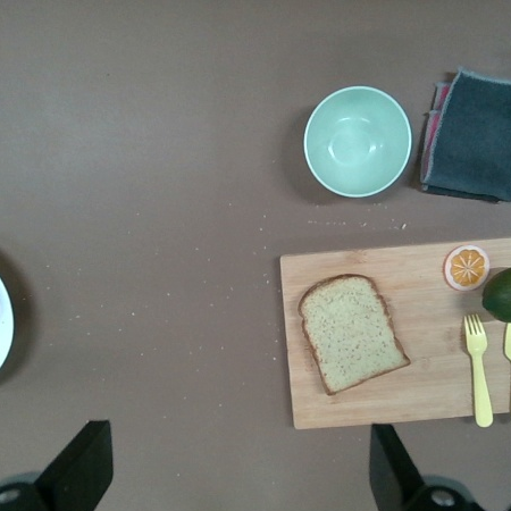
(1) Is the gripper more to the left than the bread slice located at 343,309 is? True or false?
Solution: True
(2) Along the approach direction, how far is the bread slice located at 343,309 past the fingertips (centimetres)? No need to be exact.
Solution: The bread slice located at 343,309: 38 cm.
